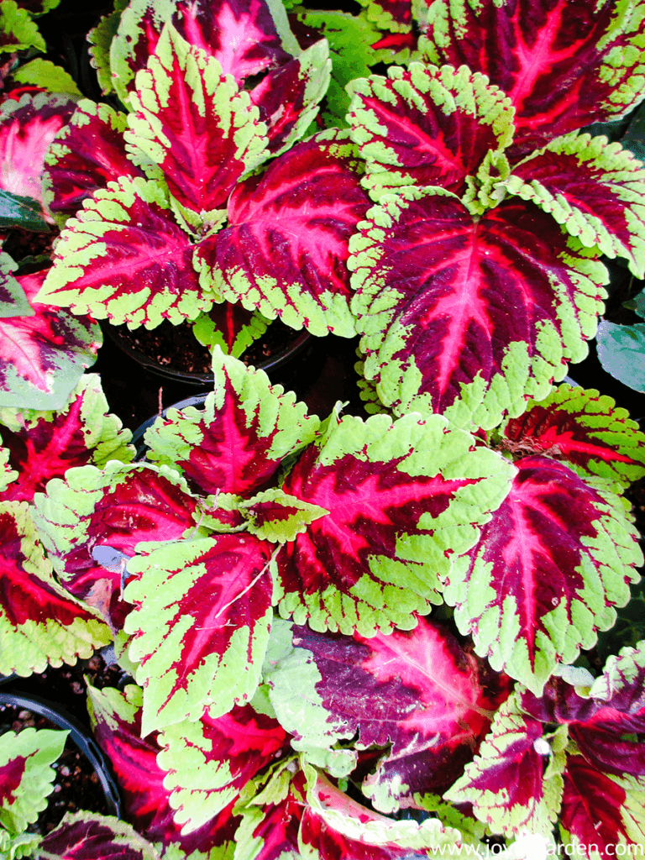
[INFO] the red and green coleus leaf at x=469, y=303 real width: 4.3 in.
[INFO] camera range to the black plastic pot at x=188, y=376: 18.1 in.
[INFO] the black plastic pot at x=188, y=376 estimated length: 4.1 in.
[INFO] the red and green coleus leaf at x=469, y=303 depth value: 15.1 in.
